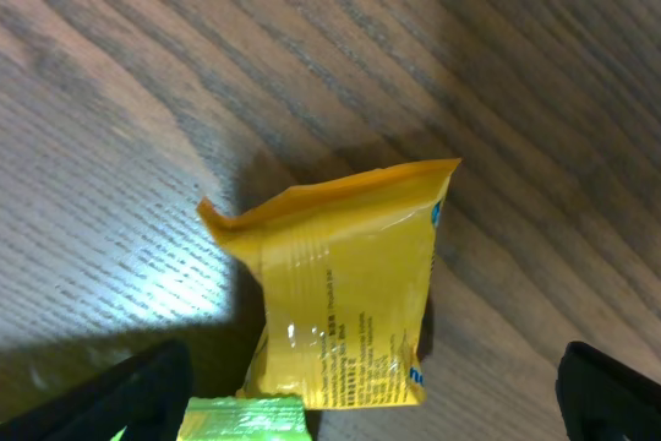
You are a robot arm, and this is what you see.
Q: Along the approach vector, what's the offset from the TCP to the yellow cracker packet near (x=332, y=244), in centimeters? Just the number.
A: 0.6
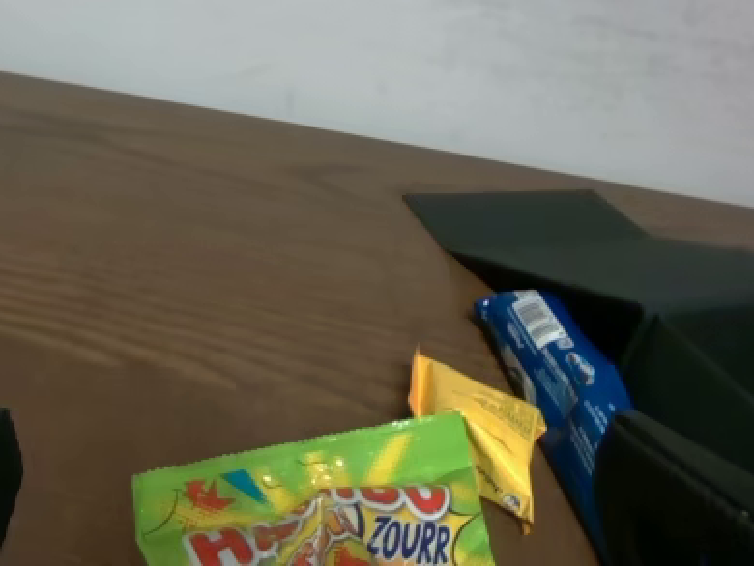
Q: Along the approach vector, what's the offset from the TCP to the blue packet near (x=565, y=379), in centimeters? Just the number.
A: 17.0
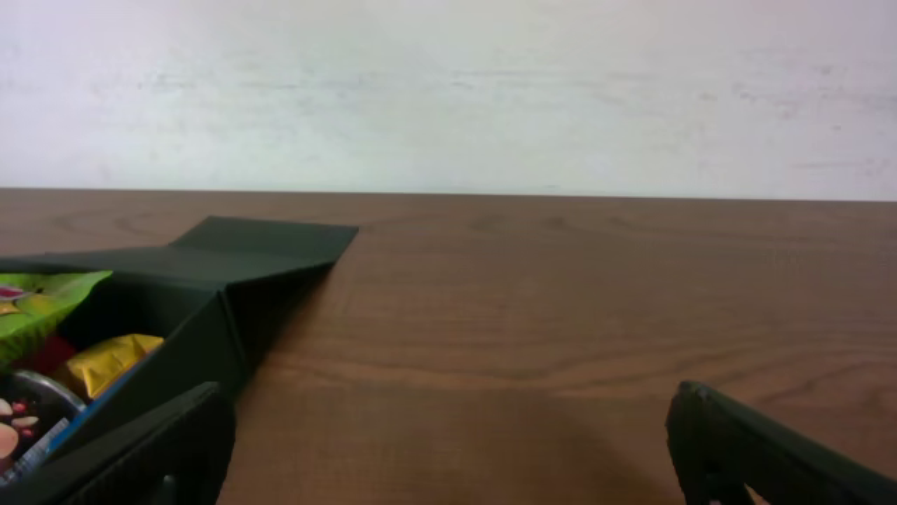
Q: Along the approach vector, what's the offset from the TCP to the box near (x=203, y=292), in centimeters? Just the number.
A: 18.0
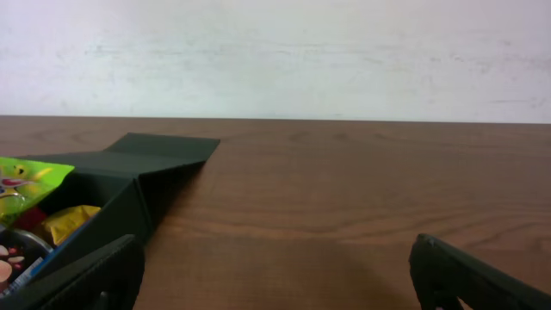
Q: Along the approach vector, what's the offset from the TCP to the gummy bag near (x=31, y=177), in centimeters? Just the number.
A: 15.1
